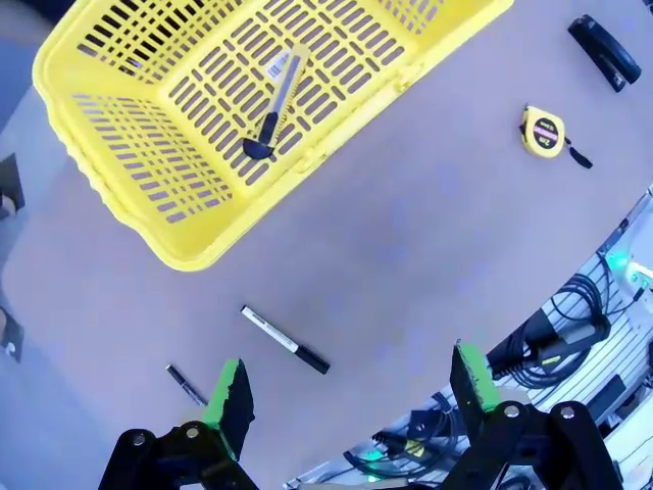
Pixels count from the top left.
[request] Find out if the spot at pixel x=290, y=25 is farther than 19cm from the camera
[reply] Yes.
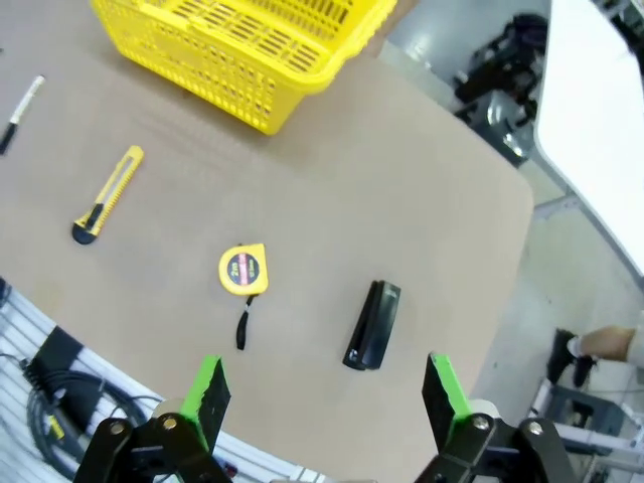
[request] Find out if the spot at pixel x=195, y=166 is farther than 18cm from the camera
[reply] Yes.
